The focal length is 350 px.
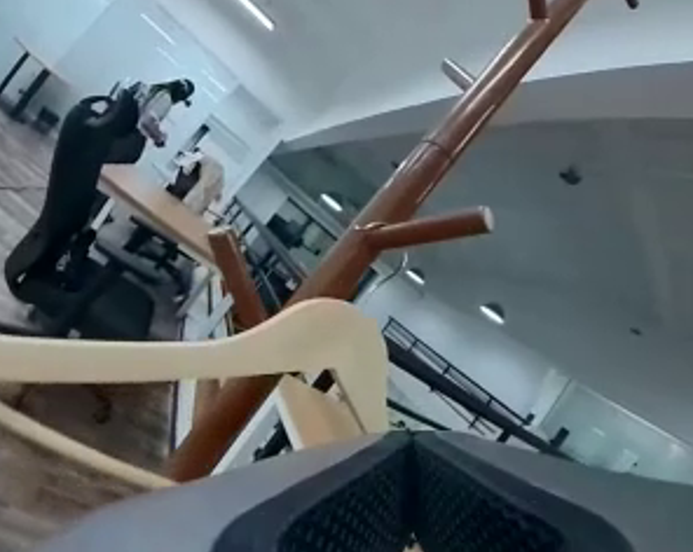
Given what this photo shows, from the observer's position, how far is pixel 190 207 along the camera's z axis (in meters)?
3.022

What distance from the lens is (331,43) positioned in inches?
164.24

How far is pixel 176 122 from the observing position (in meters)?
4.467

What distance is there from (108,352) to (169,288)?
3176mm

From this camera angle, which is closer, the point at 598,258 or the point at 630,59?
the point at 630,59

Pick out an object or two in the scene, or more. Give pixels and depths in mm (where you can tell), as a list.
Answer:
- rack (455, 120): 255 mm
- hanger (118, 354)

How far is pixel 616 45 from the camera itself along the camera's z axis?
33.78 inches

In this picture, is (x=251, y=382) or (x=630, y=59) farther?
(x=630, y=59)

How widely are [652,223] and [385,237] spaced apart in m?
3.451

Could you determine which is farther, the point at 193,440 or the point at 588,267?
the point at 588,267

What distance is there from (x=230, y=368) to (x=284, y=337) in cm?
3.6

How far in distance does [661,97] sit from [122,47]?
5.550m

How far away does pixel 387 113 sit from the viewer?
2.206m

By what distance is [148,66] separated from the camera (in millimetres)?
4068

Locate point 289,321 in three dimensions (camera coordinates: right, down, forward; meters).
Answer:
(-0.033, 0.026, 0.202)

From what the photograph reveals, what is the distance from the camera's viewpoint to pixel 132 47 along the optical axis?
389.6cm

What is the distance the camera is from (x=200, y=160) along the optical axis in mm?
2962

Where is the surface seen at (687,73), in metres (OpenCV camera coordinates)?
(0.916, -0.561, 0.617)
